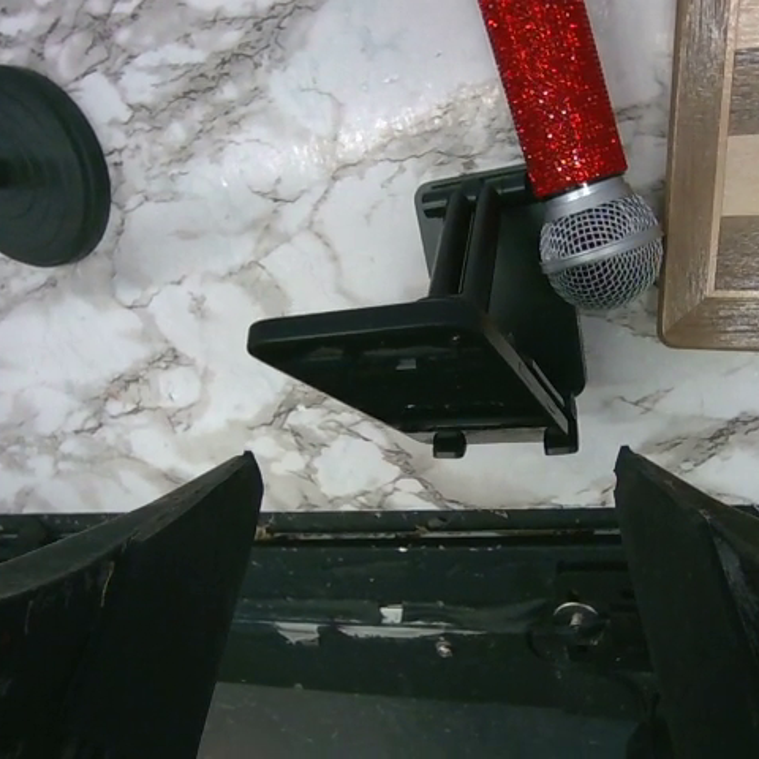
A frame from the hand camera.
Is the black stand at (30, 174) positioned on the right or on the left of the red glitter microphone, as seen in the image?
left
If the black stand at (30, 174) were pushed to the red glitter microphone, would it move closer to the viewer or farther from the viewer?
closer
